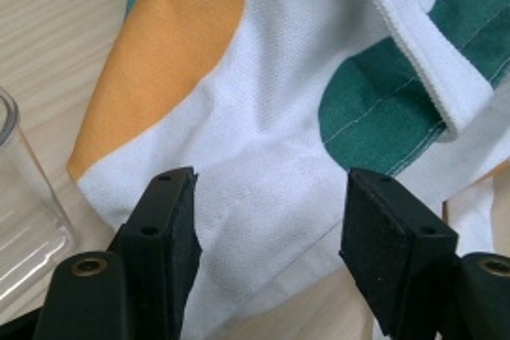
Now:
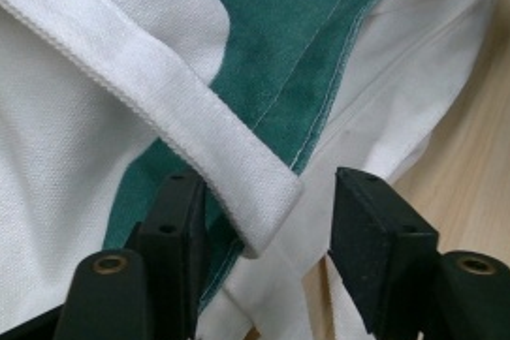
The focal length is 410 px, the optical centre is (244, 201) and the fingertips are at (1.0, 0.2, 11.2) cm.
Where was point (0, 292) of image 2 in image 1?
[231, 122]
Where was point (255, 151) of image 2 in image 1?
[455, 59]
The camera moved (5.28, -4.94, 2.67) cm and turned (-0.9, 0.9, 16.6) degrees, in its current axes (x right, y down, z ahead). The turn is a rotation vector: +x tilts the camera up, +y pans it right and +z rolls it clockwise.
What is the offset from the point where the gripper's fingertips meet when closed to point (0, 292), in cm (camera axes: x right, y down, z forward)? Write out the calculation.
In image 1: (231, 122)
Lens distortion: small
Corrected for the turn = (231, 122) rotated by (0.9, -0.9, -16.6) degrees = (202, 123)
Disparity in x = 202 - 0 = 202 px
Pixels from centre = 202 - 244 = -42 px
Depth = (focal length * move right - pixels from centre * move ahead) / disparity = (410 * 5.28 - (-42) * 2.67) / 202 = (2164.8 - (-112.14)) / 202 = 2276.94 / 202 = 11.3 cm
Right of the camera = (x - centre x) * depth / focal length = (0 - 244) * 11.3 / 410 = -6.7 cm
Down from the camera = (y - centre y) * depth / focal length = (292 - 201) * 11.3 / 410 = 2.5 cm
Offset = (right, down, depth) - fingertips = (-6.7, 2.5, 11.3) - (1.0, 0.2, 11.2) = (-7.7, 2.3, 0.1) cm
Between the fingers? no
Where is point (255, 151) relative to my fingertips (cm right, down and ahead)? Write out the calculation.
In image 1: (455, 59)
Lens distortion: small
Corrected for the turn = (455, 59) rotated by (0.9, -0.9, -16.6) degrees = (398, -1)
Disparity in y = -1 - 151 = -152 px
Pixels from centre = -1 - 201 = -202 px
Depth = (focal length * move down - pixels from centre * move ahead) / disparity = (410 * (-4.94) - (-202) * 2.67) / (-152) = (-2025.4 - (-539.34)) / (-152) = -1486.06 / (-152) = 9.8 cm
Right of the camera = (x - centre x) * depth / focal length = (255 - 244) * 9.8 / 410 = 0.3 cm
Down from the camera = (y - centre y) * depth / focal length = (151 - 201) * 9.8 / 410 = -1.2 cm
Offset = (right, down, depth) - fingertips = (0.3, -1.2, 9.8) - (1.0, 0.2, 11.2) = (-0.7, -1.4, -1.4) cm
Between the fingers? maybe
